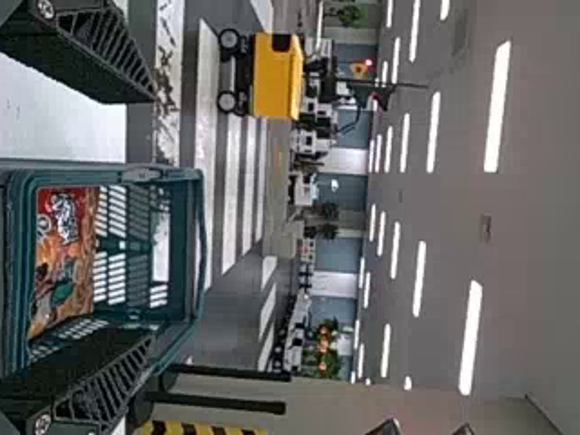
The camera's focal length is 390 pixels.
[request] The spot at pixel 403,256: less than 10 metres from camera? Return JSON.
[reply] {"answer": true}
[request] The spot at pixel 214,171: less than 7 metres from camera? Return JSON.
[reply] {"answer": true}
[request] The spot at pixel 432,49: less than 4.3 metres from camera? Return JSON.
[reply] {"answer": false}
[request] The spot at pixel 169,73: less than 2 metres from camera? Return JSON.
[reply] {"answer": false}
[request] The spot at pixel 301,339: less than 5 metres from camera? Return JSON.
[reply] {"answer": false}
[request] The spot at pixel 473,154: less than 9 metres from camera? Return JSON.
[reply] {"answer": true}
